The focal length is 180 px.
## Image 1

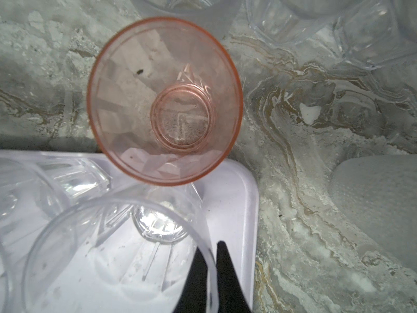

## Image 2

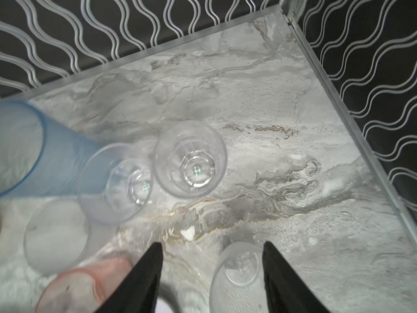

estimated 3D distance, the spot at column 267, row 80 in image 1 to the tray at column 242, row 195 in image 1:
10.2 centimetres
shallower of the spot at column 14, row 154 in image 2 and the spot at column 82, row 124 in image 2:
The spot at column 14, row 154 in image 2
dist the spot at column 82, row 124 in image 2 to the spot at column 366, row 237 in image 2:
47.7 centimetres
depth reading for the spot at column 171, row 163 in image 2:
28.6 centimetres
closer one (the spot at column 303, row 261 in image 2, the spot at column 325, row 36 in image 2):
The spot at column 303, row 261 in image 2
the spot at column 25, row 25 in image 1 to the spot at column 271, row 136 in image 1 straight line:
22.9 centimetres
